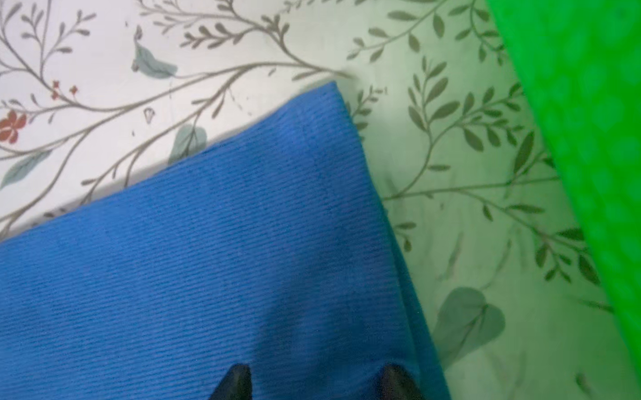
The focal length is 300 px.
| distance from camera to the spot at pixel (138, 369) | 10.6 centimetres |
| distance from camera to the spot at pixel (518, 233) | 9.9 centimetres |
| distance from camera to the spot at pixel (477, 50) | 11.2 centimetres |
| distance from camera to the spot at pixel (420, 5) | 11.9 centimetres |
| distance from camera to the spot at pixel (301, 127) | 11.1 centimetres |
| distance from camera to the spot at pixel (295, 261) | 10.4 centimetres |
